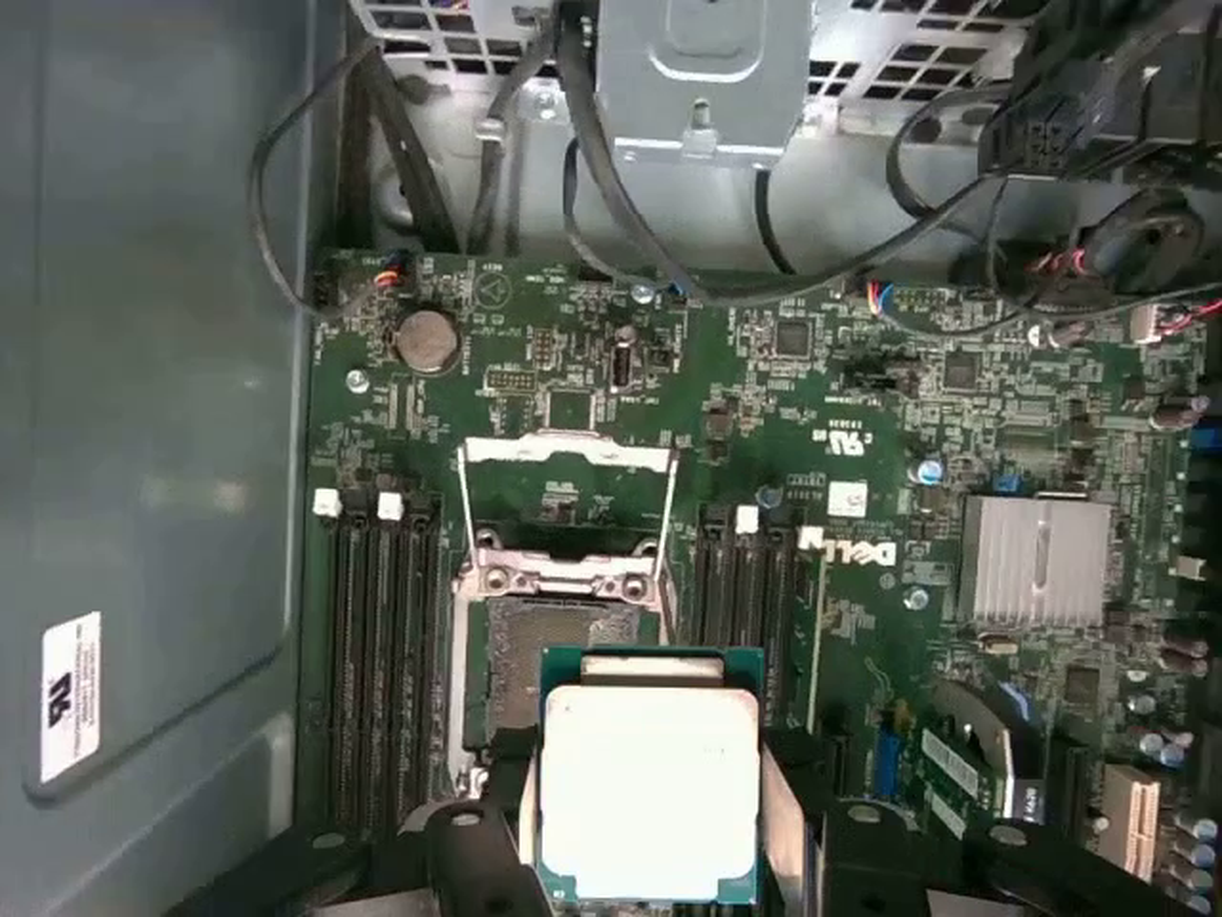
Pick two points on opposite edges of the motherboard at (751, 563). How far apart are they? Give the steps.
Actual span ≈ 30.6 cm
Edges: (303, 538), (1176, 588)
Span in the image = sqrt((1176 - 303)^2 + (588 - 538)^2) = 874 px
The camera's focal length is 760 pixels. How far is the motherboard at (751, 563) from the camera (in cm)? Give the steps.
Depth = focal length * actual span / span in the image = 760 * 30.6 / 874 = 26.6 cm
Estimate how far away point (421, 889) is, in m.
0.096
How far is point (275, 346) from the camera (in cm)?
23.6
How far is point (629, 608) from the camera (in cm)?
25.7
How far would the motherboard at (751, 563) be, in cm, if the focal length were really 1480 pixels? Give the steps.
Depth = focal length * actual span / span in the image = 1480 * 30.6 / 874 = 51.8 cm
